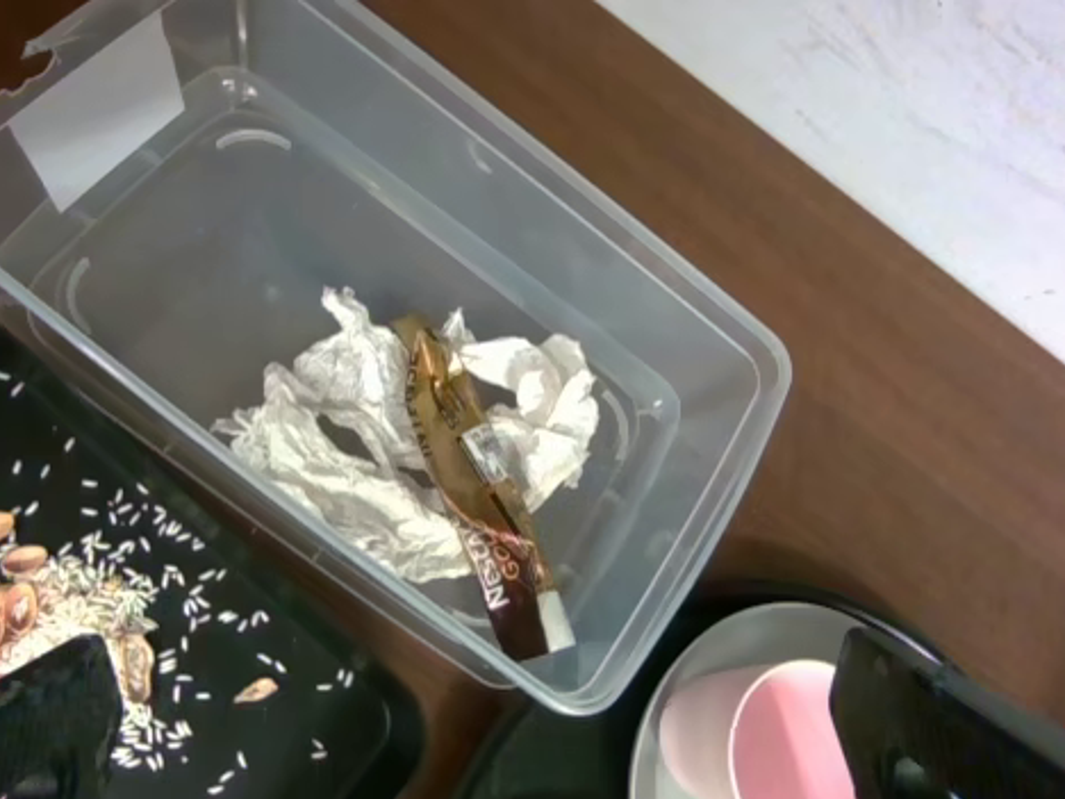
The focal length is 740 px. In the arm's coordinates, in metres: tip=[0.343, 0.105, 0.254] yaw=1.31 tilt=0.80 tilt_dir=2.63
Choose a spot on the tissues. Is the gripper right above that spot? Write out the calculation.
Tissues: at (333, 422)
Where the gripper would land: (336, 657)
Offset right in the image ≈ -0.009 m
Offset up in the image ≈ 0.108 m
Image right, in the arm's axes = (cos(yaw), sin(yaw)) = (cos(1.31), sin(1.31)) = (0.258, 0.966)
Image up, in the arm's axes = (-sin(yaw), cos(yaw)) = (-0.966, 0.258)
Move = offset right × image right + offset up × image up = -0.009 × (0.258, 0.966) + 0.108 × (-0.966, 0.258) = (-0.107, 0.019) m
Target = tip + move = (0.343, 0.105) + (-0.107, 0.019) = (0.236, 0.124) m
Length of the move = √((-0.107)² + 0.019²) = 0.109 m
Lined up (within 0.02 m)? 0.109 ≥ 0.02, so no
